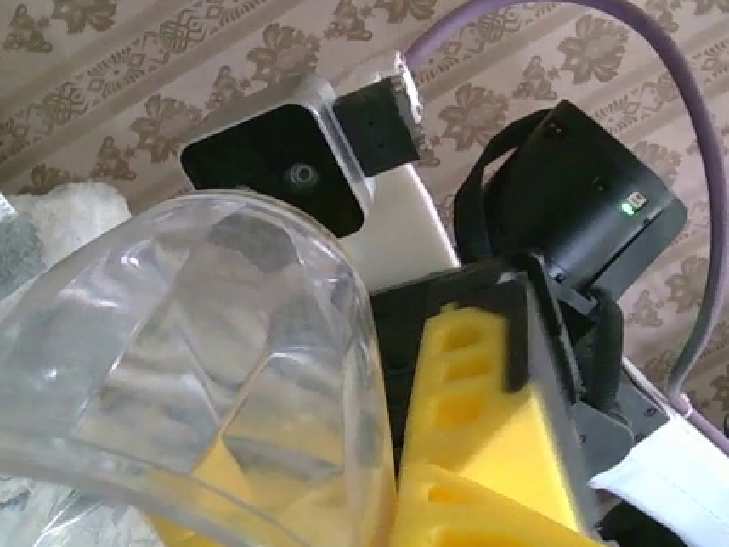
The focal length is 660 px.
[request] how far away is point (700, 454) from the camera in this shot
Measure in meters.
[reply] Depth: 0.355 meters.
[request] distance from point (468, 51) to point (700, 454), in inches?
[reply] Around 17.1 inches, point to point.
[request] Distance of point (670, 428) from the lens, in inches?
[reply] Point (670, 428) sits about 13.3 inches away.
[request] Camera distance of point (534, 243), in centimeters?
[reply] Roughly 23.8 centimeters.
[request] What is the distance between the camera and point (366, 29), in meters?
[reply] Depth: 0.630 meters.
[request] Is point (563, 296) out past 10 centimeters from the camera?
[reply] yes
